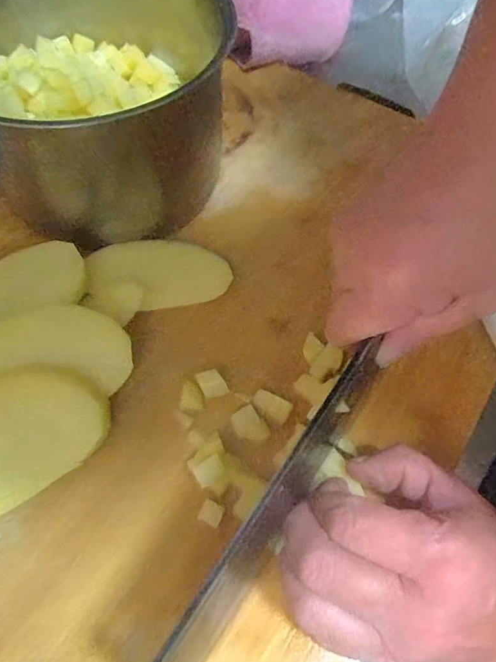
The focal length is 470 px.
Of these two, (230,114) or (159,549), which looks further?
(230,114)

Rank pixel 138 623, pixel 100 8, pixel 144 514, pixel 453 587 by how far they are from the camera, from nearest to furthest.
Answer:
pixel 453 587, pixel 138 623, pixel 144 514, pixel 100 8

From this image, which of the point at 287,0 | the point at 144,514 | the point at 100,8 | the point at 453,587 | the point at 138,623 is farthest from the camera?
the point at 287,0

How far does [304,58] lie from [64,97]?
0.274 m

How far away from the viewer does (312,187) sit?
35.6 cm

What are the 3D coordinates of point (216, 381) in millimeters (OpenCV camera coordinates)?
(-18, 29, 271)

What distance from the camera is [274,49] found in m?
0.420

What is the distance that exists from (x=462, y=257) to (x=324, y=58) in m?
0.390

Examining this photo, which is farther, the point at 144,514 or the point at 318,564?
the point at 144,514

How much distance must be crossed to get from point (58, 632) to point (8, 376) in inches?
4.81

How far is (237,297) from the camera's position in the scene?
0.982 ft

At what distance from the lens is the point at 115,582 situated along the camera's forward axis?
8.94 inches

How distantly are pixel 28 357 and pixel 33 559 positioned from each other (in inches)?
3.92

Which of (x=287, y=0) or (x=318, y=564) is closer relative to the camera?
(x=318, y=564)

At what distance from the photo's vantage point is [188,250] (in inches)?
12.33

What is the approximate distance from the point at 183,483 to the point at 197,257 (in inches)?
5.62

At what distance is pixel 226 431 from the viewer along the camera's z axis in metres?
0.261

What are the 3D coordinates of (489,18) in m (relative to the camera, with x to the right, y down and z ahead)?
(0.108, -0.140, 0.210)

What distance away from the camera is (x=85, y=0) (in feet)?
1.110

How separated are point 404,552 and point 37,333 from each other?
0.202 metres

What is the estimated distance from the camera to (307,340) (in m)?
0.284

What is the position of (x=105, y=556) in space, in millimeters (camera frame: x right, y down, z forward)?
(-71, 111, 232)

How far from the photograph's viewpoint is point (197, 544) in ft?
0.772
